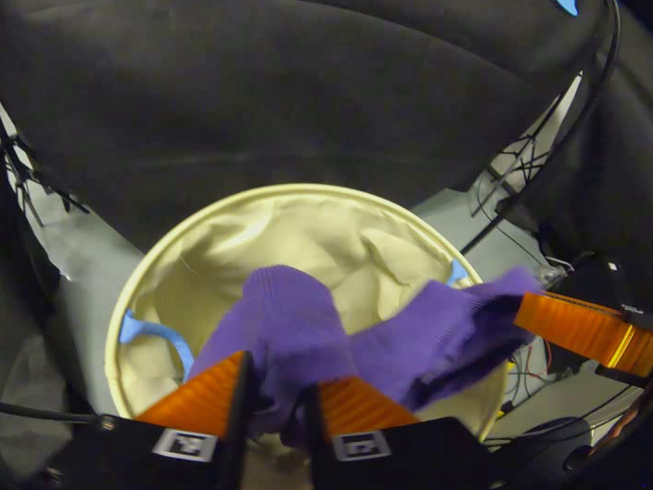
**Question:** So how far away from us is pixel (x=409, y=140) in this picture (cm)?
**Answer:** approx. 58.4 centimetres

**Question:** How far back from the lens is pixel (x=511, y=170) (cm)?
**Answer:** approx. 88.3 centimetres

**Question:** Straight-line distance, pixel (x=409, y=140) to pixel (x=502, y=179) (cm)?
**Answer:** approx. 58.2 centimetres

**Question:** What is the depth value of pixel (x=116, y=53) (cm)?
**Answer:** approx. 23.7 centimetres

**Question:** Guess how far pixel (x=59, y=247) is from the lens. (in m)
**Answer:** approx. 0.590 metres

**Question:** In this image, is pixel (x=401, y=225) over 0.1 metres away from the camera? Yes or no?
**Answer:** yes

